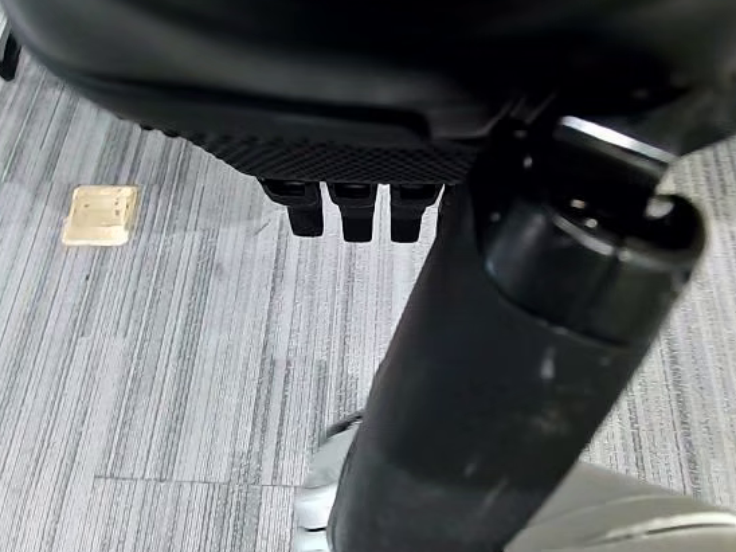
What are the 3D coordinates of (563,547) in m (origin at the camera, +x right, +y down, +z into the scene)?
(0.063, 0.088, 0.127)

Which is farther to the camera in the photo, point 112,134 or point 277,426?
point 112,134

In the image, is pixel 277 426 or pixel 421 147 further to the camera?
pixel 277 426

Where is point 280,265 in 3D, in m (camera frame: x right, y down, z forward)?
(-0.150, -0.018, 0.712)

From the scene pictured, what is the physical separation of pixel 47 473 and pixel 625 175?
830mm

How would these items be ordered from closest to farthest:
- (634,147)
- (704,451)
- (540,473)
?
(634,147), (540,473), (704,451)

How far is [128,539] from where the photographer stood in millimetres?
584

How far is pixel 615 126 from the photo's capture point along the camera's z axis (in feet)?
0.167

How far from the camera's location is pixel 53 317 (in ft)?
2.347

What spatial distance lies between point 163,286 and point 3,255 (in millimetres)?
311

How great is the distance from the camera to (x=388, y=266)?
2.280 feet

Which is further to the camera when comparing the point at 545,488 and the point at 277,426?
the point at 277,426

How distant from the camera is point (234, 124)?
60mm

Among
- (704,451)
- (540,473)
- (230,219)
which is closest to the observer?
(540,473)

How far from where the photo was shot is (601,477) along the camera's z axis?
0.511 ft

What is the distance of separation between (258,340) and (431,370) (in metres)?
0.631

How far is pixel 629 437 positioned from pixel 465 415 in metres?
0.639

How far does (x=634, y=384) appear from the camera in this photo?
59.0 centimetres

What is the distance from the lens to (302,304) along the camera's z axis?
0.683m

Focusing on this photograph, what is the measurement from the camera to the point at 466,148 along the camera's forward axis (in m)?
0.062

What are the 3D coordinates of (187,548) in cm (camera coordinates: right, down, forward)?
(-25.0, 37.9, 57.2)

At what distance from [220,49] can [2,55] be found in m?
1.226

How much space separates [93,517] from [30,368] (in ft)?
0.870
